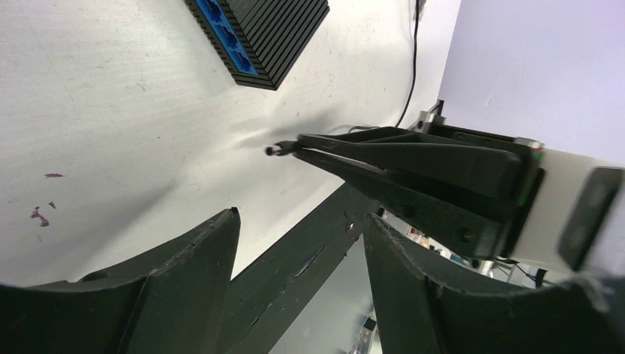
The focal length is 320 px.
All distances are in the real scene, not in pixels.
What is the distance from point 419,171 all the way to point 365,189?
0.109 feet

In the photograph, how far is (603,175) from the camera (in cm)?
13.2

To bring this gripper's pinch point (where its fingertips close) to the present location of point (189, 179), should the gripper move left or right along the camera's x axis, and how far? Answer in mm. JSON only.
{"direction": "left", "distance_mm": 60}

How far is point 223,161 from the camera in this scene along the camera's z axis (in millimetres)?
190

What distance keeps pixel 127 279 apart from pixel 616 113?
82.6 centimetres

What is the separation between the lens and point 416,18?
41.4 centimetres

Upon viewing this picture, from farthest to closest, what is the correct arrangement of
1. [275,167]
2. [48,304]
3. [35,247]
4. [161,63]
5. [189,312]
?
1. [275,167]
2. [161,63]
3. [35,247]
4. [189,312]
5. [48,304]

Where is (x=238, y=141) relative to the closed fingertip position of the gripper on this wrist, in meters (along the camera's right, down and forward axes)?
(-0.039, -0.041, 0.045)

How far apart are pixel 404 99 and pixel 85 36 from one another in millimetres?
447

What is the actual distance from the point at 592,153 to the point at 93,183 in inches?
32.91

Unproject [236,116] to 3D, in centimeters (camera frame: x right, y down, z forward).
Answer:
(-4.3, -3.8, 18.7)

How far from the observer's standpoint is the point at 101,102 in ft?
0.397

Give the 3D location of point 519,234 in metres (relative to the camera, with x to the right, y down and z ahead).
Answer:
(0.104, 0.027, 0.158)

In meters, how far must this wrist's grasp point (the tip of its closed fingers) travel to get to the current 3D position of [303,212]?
0.154

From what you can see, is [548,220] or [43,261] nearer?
[43,261]

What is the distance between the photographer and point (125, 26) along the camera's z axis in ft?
0.394

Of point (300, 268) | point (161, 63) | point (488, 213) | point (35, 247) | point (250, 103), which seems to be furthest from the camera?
point (300, 268)

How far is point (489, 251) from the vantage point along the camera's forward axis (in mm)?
155

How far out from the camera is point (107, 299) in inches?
2.21

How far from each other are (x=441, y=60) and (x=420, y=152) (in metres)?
0.549

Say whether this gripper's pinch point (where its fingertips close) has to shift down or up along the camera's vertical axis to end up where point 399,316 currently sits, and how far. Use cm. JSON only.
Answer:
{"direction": "down", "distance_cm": 2.0}

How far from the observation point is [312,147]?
0.198 m

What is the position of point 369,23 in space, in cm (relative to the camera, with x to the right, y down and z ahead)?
(5.6, -14.9, 30.2)

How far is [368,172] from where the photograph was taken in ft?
0.622

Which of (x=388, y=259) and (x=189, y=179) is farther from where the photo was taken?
(x=189, y=179)

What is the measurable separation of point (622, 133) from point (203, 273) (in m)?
0.814

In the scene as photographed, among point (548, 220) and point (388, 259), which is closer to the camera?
point (388, 259)
